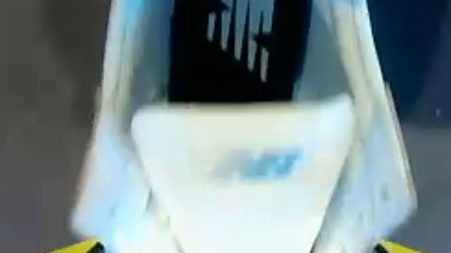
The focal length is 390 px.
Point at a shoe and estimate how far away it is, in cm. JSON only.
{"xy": [261, 28], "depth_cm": 16.3}
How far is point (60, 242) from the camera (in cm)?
22.5
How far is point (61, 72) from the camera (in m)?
0.20
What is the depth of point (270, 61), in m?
0.17
